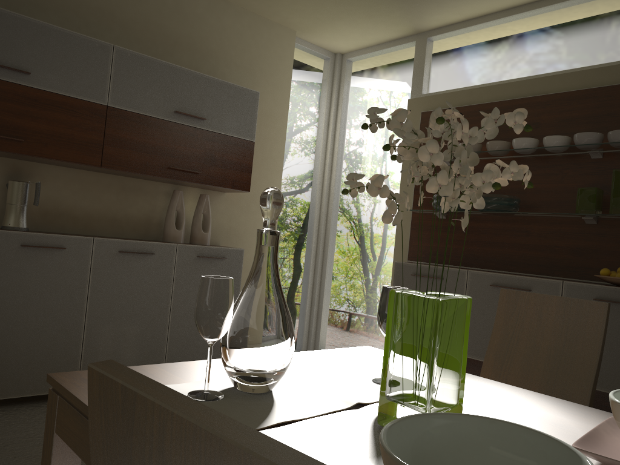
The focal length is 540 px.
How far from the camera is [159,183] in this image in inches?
158

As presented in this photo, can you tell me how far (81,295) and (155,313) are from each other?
0.52 m

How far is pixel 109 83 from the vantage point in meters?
3.39

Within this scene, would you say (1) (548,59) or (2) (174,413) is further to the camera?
(1) (548,59)

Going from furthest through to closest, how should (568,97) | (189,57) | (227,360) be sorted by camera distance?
(189,57) > (568,97) > (227,360)

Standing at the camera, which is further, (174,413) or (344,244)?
(344,244)

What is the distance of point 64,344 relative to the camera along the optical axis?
3.29 metres

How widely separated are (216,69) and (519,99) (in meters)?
2.31

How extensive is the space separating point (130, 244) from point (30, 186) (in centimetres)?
69

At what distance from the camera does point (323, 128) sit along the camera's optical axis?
526 centimetres

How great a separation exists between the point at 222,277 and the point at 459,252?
10.4ft

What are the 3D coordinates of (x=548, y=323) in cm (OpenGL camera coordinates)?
(78, -30, -175)

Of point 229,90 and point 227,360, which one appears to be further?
point 229,90

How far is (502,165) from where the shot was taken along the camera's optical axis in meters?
1.00

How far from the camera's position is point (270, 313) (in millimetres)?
1080

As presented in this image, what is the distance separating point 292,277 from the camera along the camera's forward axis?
16.7 ft

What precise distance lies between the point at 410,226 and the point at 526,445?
3709 millimetres

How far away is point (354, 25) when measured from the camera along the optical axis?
15.0ft

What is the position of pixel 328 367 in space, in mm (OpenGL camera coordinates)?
(48, -350, -1391)

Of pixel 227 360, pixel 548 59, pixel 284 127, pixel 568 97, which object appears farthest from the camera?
pixel 284 127

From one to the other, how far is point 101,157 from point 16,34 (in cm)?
81

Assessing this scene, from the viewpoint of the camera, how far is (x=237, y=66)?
14.5 feet

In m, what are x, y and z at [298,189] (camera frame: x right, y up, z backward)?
(-0.11, 0.40, -5.09)
